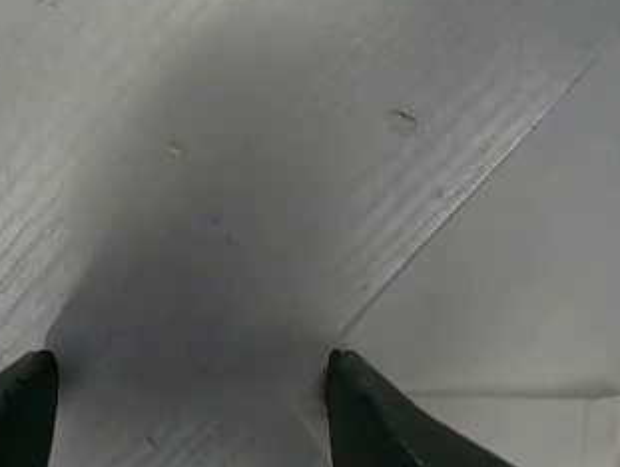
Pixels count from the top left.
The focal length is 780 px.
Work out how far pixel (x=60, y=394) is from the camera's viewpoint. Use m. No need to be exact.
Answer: 0.14 m or so.
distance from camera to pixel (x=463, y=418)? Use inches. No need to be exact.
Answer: Looks like 6 in.
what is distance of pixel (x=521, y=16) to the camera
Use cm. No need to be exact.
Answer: 14 cm from the camera.
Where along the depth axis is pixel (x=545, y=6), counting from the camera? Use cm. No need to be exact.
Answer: I'd estimate 14 cm.
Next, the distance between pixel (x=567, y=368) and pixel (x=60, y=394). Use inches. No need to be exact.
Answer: Around 4 in.
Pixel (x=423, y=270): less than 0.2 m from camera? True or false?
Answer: True.
